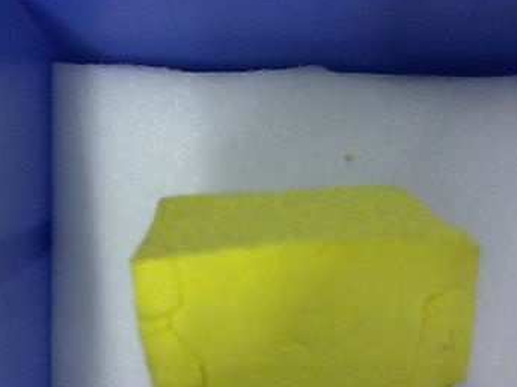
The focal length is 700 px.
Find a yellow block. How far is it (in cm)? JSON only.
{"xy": [306, 315], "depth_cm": 12.0}
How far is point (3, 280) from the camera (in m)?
0.199
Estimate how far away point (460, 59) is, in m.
0.219
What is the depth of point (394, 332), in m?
0.121
